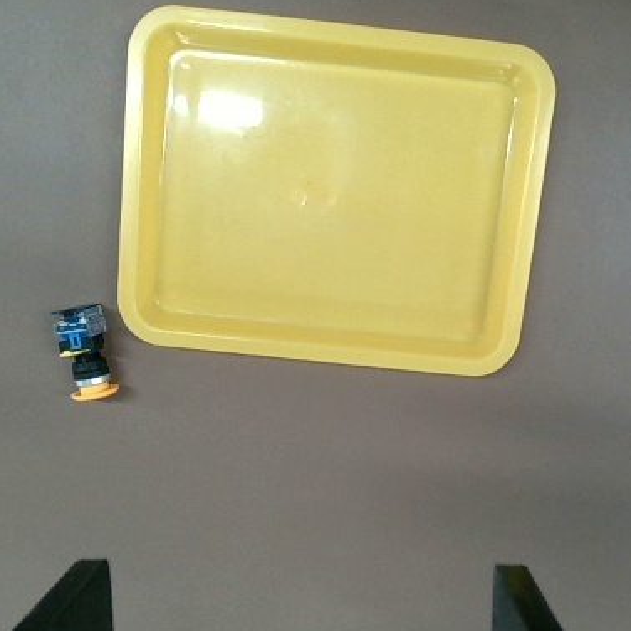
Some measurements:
If the gripper swept sideways toward the yellow button at (84, 351), which of its sides, right or left, would the gripper reach last, as seen from the camera?
=> left
For a narrow frame that holds only half the photo, right or left, which half should go in so the yellow button at (84, 351) is excluded?
=> right
